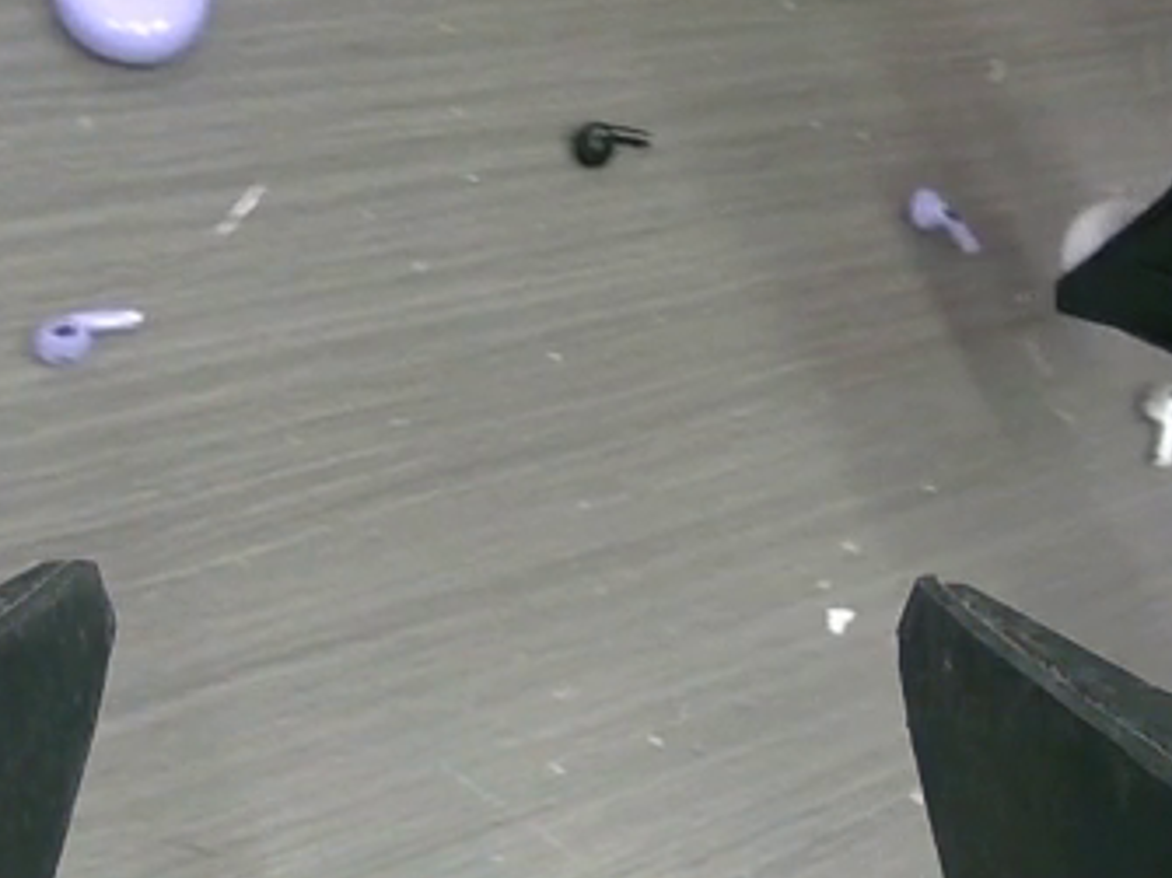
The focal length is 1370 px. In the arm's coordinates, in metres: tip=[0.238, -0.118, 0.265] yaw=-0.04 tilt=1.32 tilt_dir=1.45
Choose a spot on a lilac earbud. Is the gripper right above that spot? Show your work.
Lilac earbud: pixel (64, 344)
Going straight down, the gripper lands at: (201, 864)
Error right in the picture ≈ -0.056 m
Error up in the picture ≈ 0.140 m
Picture right, in the arm's axes = (cos(yaw), sin(yaw)) = (cos(-0.04), sin(-0.04)) = (0.999, -0.040)
Picture up, in the arm's axes = (-sin(yaw), cos(yaw)) = (0.040, 0.999)
Move = error right × picture right + error up × picture up = -0.056 × (0.999, -0.040) + 0.140 × (0.040, 0.999) = (-0.050, 0.142) m
Target = tip + move = (0.238, -0.118) + (-0.050, 0.142) = (0.188, 0.024) m
Length of the move = √((-0.050)² + 0.142²) = 0.151 m
Lined up (within 0.02 m)? 0.151 ≥ 0.02, so no
